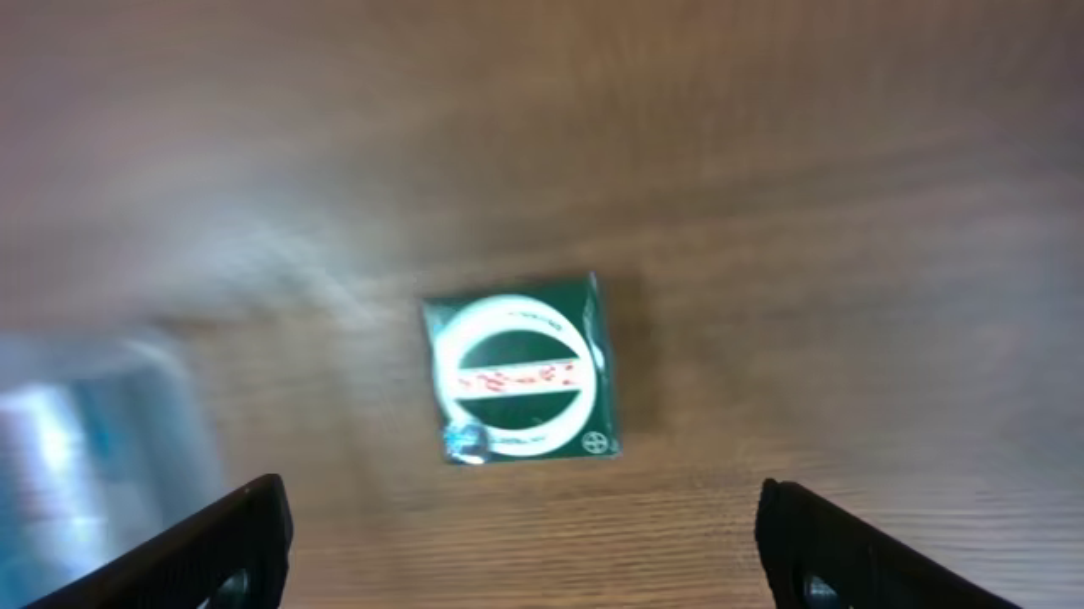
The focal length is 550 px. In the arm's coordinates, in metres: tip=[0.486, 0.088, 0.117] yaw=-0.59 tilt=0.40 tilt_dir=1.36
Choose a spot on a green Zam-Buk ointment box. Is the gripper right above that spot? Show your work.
Green Zam-Buk ointment box: at (517, 337)
Spot straight below the gripper: (580, 388)
Gap right in the picture ≈ -0.022 m
Gap up in the picture ≈ 0.017 m
Picture right, in the arm's axes = (cos(yaw), sin(yaw)) = (cos(-0.59), sin(-0.59)) = (0.831, -0.556)
Picture up, in the arm's axes = (-sin(yaw), cos(yaw)) = (0.556, 0.831)
Move = gap right · picture right + gap up · picture up = -0.022 · (0.831, -0.556) + 0.017 · (0.556, 0.831) = (-0.009, 0.026) m
Target = tip + move = (0.486, 0.088) + (-0.009, 0.026) = (0.477, 0.114) m
Distance to move = √((-0.009)² + 0.026²) = 0.028 m
Lined up (within 0.02 m)? 0.028 ≥ 0.02, so no
